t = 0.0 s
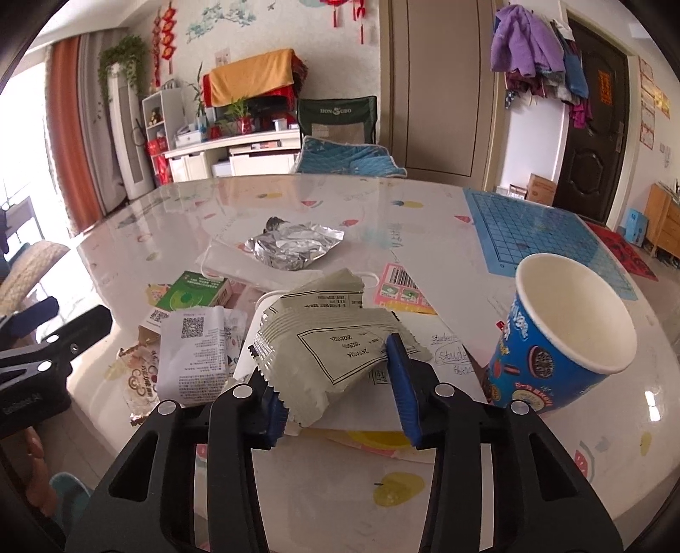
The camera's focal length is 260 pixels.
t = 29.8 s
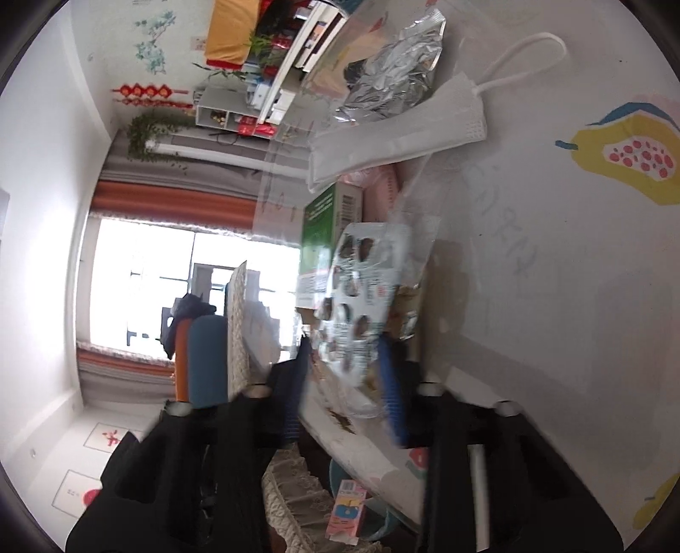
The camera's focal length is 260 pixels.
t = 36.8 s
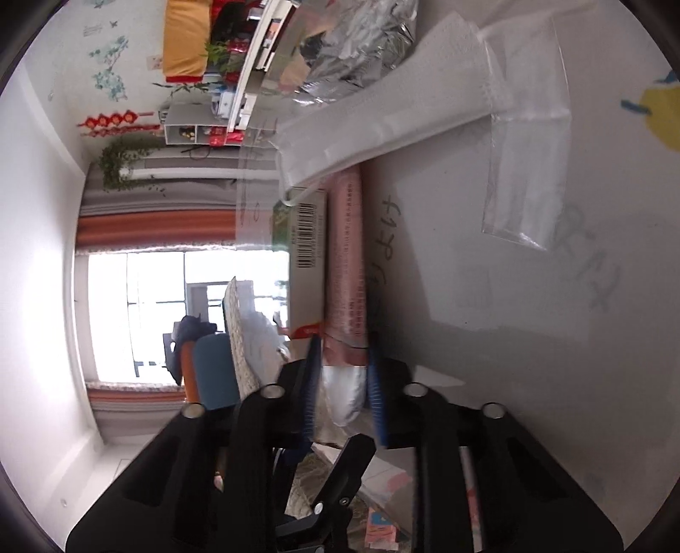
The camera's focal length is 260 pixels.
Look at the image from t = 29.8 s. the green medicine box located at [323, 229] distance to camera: 7.7 inches
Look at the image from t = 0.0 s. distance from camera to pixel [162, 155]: 76.2 inches
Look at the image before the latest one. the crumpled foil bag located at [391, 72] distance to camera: 6.3 inches
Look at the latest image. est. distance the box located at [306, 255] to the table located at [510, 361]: 4.3 inches
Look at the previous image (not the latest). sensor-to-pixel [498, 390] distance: 3.7 inches
